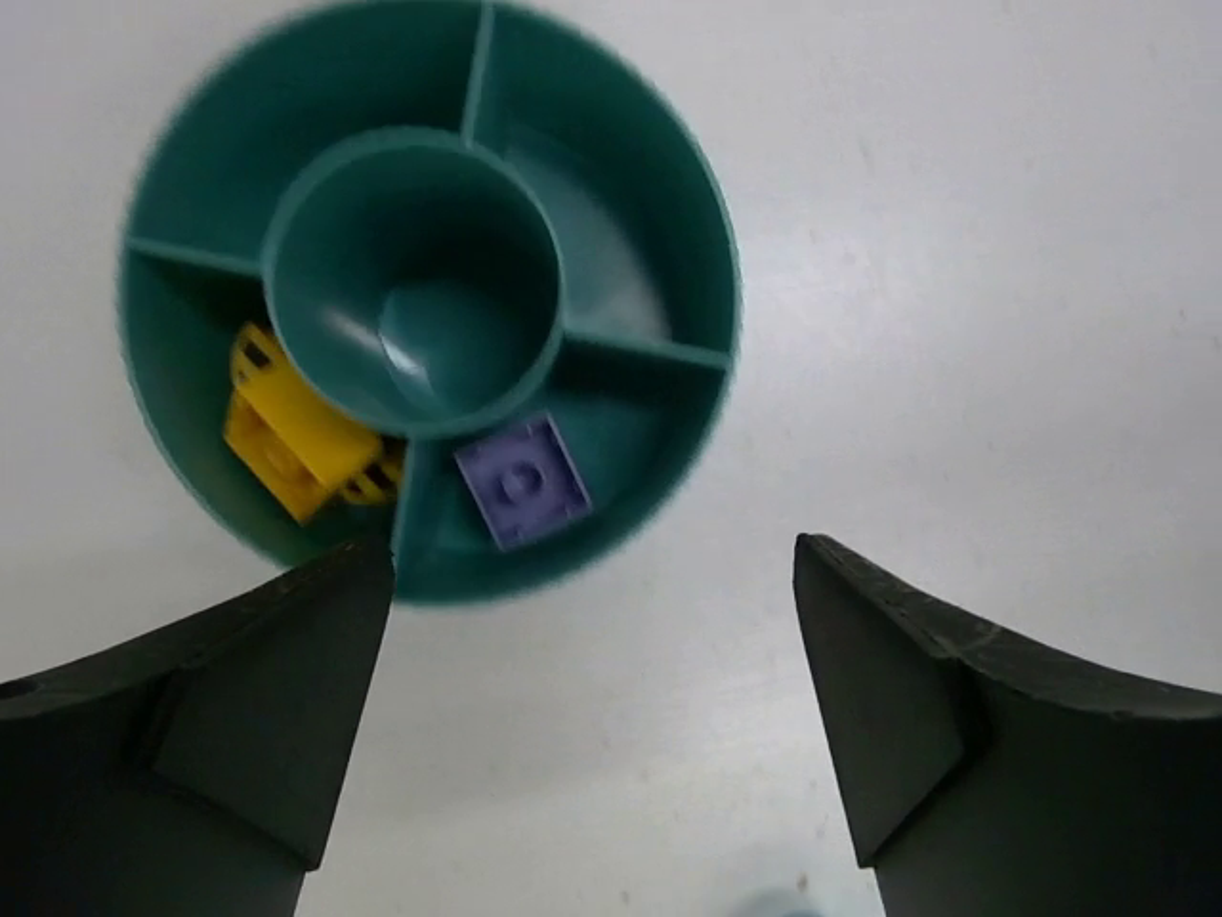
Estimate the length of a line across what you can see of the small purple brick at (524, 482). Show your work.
True size ≈ 3.2 cm
Opposite edges: (478, 504), (569, 461)
Size in pixels = √((569 - 478)² + (504 - 461)²) = 101 px
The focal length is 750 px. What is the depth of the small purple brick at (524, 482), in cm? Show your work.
Depth = focal length · true size / size in pixels = 750 · 3.2 / 101 = 23.8 cm
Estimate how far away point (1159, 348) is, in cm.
29.6
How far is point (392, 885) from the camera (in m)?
0.28
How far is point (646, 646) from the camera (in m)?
0.29
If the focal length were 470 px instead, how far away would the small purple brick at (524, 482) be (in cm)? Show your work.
Depth = focal length · true size / size in pixels = 470 · 3.2 / 101 = 14.9 cm
